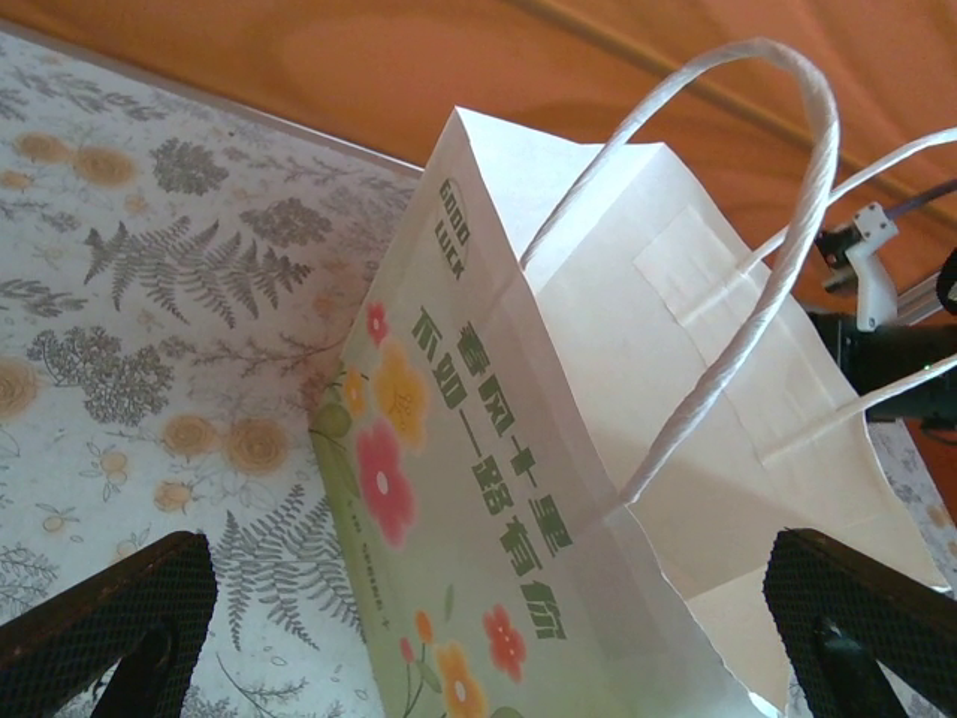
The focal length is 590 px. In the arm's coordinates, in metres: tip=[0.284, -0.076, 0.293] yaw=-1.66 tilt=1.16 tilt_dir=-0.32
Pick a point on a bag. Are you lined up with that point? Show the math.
Bag: at (489, 437)
Going straight down, the gripper lands at: (229, 711)
Gap right in the image ~ 0.041 m
Gap up in the image ~ 0.070 m
Image right, in the arm's axes = (cos(yaw), sin(yaw)) = (cos(-1.66), sin(-1.66)) = (-0.089, -0.996)
Image up, in the arm's axes = (-sin(yaw), cos(yaw)) = (0.996, -0.089)
Move = gap right * image right + gap up * image up = 0.041 * (-0.089, -0.996) + 0.070 * (0.996, -0.089) = (0.066, -0.047) m
Goal = tip + move = (0.284, -0.076) + (0.066, -0.047) = (0.350, -0.123) m
Length of the move = sqrt(0.066**2 + (-0.047)**2) = 0.081 m
Lined up (within 0.02 m)? 0.081 >= 0.02, so no
